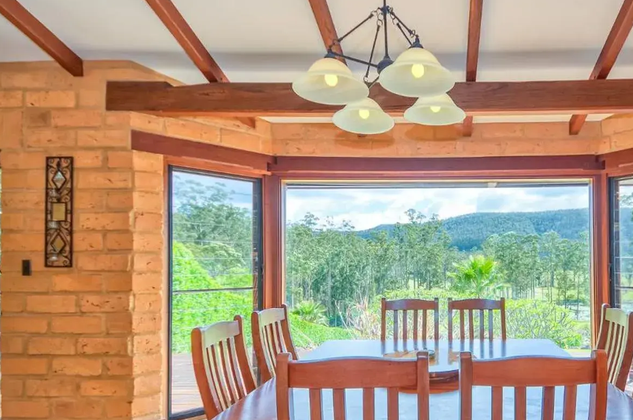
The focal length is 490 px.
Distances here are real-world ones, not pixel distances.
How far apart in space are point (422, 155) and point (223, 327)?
2.84 meters

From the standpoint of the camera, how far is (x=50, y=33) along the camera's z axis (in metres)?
3.76

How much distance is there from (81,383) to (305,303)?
6.35 feet

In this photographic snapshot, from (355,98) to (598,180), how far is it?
10.5 feet

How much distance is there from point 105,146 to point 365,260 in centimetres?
245

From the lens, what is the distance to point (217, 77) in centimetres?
385

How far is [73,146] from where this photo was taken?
13.1 ft

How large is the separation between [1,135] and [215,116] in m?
1.57

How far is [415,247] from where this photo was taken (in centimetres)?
489

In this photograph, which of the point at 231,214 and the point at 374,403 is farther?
the point at 231,214

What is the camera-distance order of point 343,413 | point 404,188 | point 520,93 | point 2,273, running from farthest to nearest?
point 404,188 → point 2,273 → point 520,93 → point 343,413

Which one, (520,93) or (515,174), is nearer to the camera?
(520,93)

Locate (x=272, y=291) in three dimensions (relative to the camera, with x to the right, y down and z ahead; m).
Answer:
(-0.37, 0.75, 4.58)

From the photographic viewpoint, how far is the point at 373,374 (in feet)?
4.35

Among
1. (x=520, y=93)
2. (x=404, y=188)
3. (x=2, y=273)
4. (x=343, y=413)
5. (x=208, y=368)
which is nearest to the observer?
(x=343, y=413)

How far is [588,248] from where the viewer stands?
4319mm

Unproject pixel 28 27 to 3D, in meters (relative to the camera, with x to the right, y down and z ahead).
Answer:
(-1.80, -1.15, 3.60)

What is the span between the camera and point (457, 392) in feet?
6.59

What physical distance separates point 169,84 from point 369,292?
8.42 ft

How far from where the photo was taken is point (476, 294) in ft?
15.6

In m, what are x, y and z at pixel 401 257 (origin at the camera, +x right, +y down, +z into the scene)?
(0.88, 0.48, 4.90)

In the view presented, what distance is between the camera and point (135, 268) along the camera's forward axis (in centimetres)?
386

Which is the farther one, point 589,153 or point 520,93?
point 589,153
